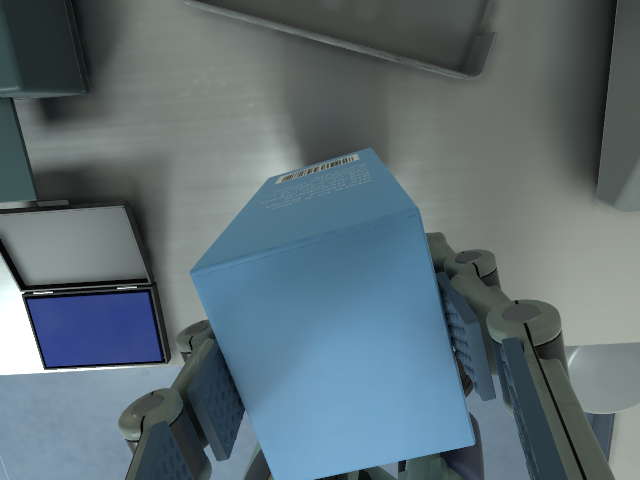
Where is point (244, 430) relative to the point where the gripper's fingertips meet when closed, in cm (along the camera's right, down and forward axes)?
(-26.2, 61.9, 135.1)

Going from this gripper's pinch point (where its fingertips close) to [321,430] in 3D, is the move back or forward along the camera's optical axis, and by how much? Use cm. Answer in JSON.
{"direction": "back", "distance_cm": 2.8}

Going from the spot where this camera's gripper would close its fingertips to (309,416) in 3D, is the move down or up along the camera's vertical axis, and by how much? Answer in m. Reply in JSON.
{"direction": "down", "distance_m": 0.029}

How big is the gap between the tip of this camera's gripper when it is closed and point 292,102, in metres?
0.204

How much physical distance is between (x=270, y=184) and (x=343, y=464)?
0.149 m

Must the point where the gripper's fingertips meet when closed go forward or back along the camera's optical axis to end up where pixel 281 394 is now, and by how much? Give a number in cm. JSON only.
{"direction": "back", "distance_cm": 3.2}

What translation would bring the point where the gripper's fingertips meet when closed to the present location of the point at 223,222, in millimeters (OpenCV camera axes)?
(-83, -39, 187)

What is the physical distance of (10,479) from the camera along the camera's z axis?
1612 mm

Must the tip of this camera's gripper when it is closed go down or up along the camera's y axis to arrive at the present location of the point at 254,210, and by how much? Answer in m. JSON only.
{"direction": "up", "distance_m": 0.037}

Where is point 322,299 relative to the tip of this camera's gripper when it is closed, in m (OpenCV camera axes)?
(-0.006, -0.008, -0.041)

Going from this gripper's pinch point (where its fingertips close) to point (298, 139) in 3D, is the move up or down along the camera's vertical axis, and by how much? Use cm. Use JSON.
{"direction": "up", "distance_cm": 10.0}

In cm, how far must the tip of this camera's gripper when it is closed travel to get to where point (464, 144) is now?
21.5

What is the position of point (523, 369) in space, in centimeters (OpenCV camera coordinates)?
(4.0, 2.5, 8.8)

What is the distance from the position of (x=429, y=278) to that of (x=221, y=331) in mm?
61

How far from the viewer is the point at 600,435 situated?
142.5cm

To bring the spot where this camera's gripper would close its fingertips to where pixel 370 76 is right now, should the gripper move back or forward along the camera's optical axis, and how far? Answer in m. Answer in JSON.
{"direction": "forward", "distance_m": 0.152}

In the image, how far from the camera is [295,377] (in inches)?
5.31

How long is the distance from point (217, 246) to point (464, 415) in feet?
0.304

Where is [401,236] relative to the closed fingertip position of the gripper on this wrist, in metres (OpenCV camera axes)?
(0.015, -0.026, -0.047)

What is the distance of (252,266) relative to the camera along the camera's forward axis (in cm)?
12.5
